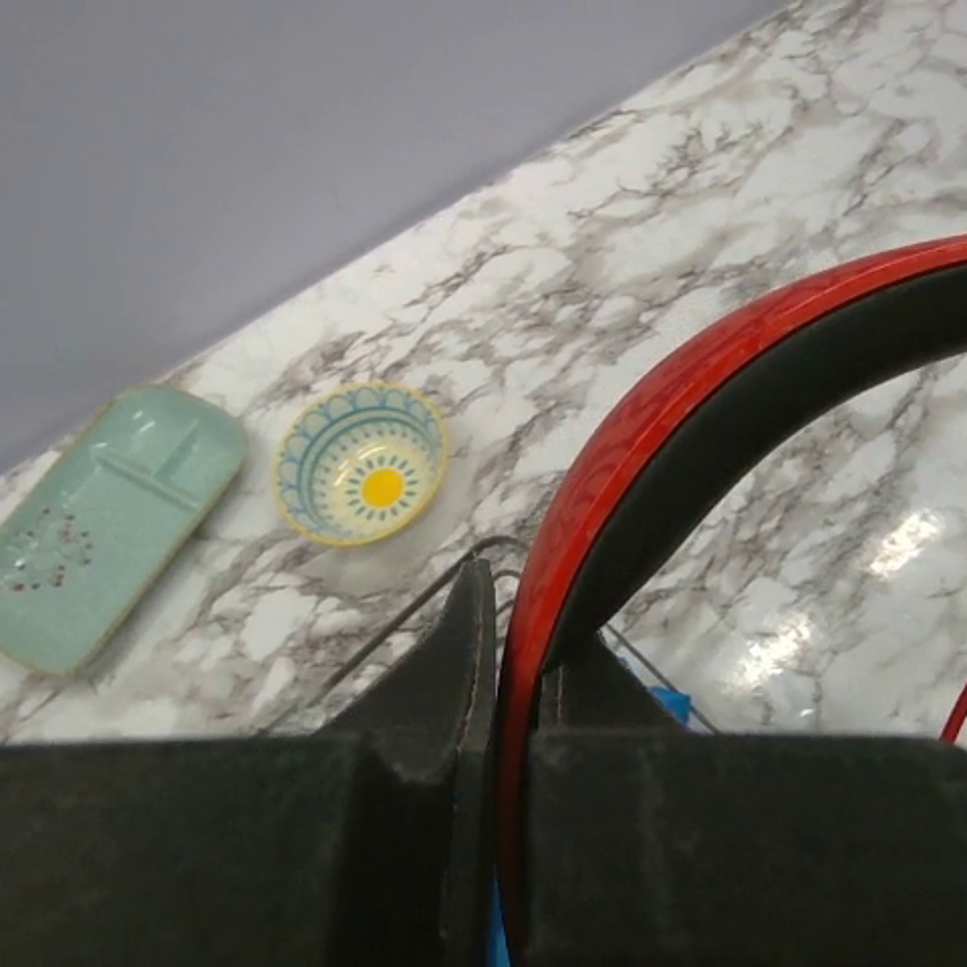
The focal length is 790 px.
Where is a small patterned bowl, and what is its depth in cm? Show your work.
Pixel: (361, 458)
Opposite edges: (274, 464), (446, 464)
Apparent size = 446 − 274 = 172 px
Physical size ≈ 11.7 cm
Depth = focal length × physical size / apparent size = 790 × 11.7 / 172 = 53.7 cm
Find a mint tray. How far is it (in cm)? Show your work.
Pixel: (75, 555)
Opposite edges: (1, 649), (198, 399)
Apparent size = √((198 − 1)² + (649 − 399)²) = 318 px
Physical size ≈ 21.9 cm
Depth = focal length × physical size / apparent size = 790 × 21.9 / 318 = 54.4 cm
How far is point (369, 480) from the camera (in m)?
0.576
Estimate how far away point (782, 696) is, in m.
0.493
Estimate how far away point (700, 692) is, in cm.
49.9
